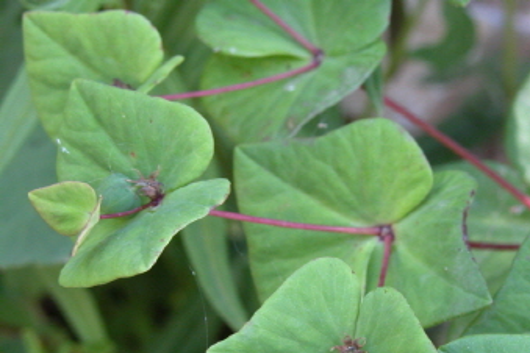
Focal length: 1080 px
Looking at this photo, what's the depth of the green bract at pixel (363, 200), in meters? 0.10
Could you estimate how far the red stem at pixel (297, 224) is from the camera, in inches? 4
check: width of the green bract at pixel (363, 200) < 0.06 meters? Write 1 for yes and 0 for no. 1
